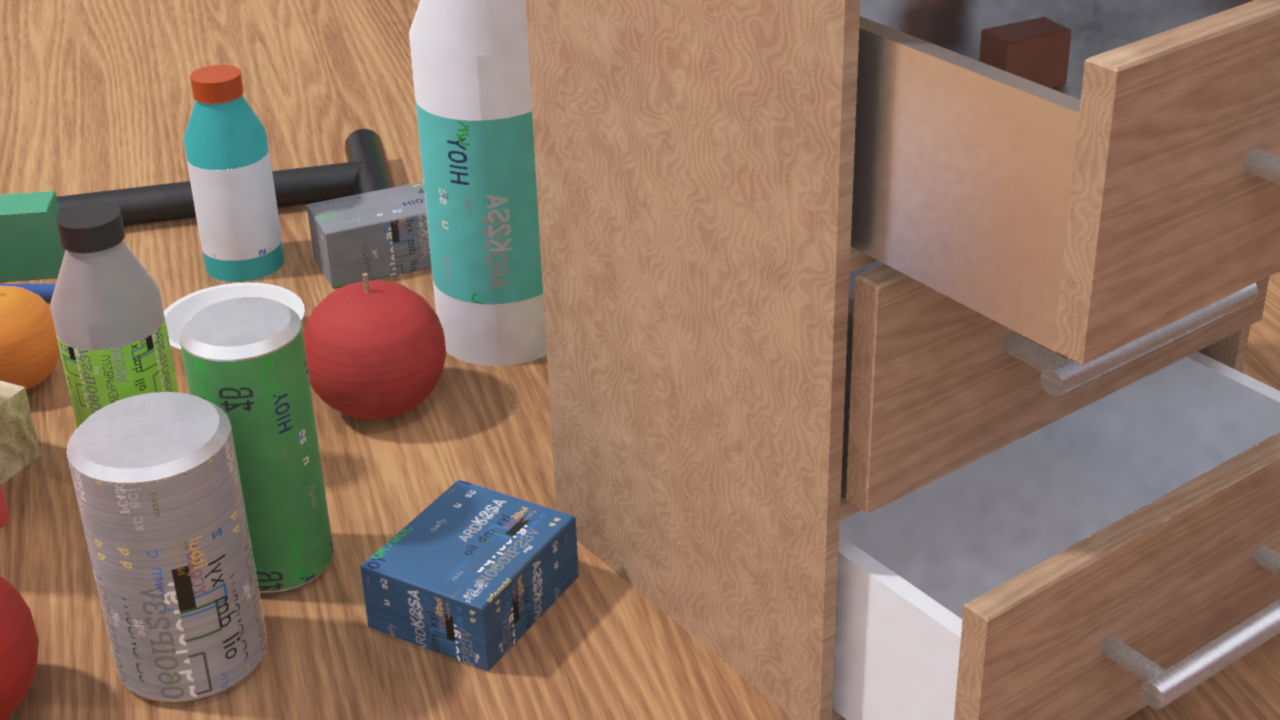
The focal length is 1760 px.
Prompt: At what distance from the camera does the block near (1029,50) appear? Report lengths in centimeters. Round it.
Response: 72 cm

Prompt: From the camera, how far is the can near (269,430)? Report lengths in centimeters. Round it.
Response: 77 cm

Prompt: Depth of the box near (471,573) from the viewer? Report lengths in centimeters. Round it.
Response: 77 cm

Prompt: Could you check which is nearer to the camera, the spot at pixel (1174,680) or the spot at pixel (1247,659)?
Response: the spot at pixel (1174,680)

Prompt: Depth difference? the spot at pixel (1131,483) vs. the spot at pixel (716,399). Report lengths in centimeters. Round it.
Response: 16 cm

